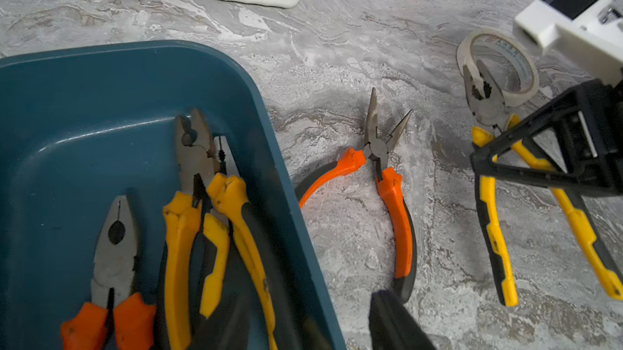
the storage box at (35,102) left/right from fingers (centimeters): 16 left
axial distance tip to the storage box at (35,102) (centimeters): 11
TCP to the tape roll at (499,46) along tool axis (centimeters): 32
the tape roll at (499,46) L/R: right
